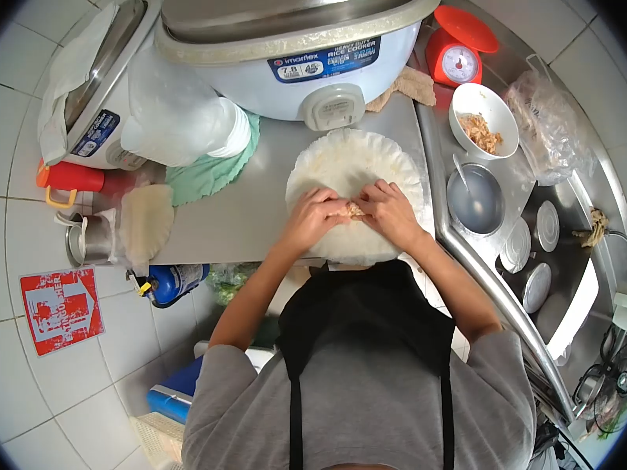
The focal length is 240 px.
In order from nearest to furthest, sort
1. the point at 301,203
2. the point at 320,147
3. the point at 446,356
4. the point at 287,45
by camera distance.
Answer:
the point at 287,45
the point at 446,356
the point at 301,203
the point at 320,147

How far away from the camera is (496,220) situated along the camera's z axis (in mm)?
417

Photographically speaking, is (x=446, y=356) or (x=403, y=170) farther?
(x=403, y=170)

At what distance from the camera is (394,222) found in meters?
0.36

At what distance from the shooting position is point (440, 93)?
1.485ft

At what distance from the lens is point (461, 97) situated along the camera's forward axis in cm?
43.6

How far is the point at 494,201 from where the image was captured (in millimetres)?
418

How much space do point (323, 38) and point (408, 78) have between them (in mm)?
325

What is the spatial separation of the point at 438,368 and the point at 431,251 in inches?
7.10

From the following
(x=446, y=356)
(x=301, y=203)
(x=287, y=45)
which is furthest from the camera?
(x=301, y=203)

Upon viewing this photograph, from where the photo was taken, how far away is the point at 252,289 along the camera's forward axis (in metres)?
0.35

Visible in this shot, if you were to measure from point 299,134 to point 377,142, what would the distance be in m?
0.17

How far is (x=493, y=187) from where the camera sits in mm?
413

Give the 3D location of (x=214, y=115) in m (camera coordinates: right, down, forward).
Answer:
(-0.166, -0.205, 0.350)

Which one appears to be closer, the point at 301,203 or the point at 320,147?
the point at 301,203

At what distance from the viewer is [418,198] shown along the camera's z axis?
0.42 m

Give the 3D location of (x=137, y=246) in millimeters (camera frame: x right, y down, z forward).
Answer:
(-421, 24, 463)

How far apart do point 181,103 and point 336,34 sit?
0.26 m

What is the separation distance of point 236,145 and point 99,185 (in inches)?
22.38

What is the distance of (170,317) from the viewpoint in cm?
90.9

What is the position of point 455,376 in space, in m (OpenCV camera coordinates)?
(0.177, 0.171, 0.219)

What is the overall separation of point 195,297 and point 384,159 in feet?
3.74
